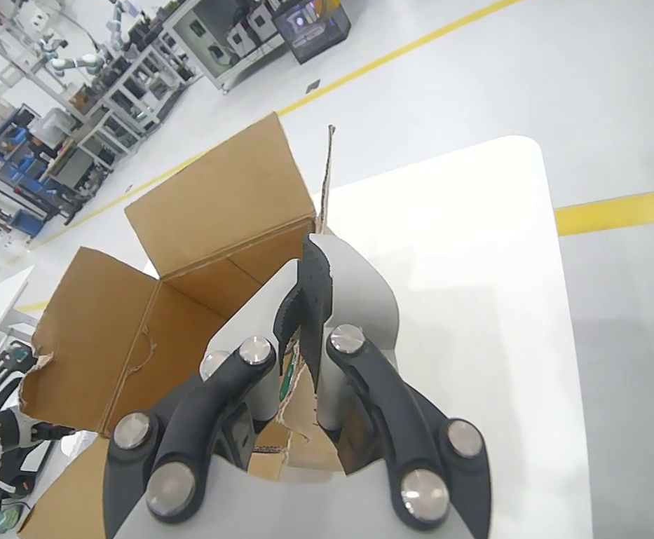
Input: need distance point (423, 222) to point (519, 21)
A) 3.3 feet
B) 5.8 feet
Output: B
Input: From this vantage point, how far off is point (22, 205)?
A) 7.9 feet
B) 14.6 feet
Output: B
Input: Quick one: depth of the box near (149, 324)?
A) 3.0 feet
B) 5.6 feet
C) 0.9 feet
D) 1.6 feet
Output: D
Input: How much depth separates point (423, 222) from point (519, 21)?
A) 0.8 feet
B) 3.6 feet
C) 1.6 feet
Output: B
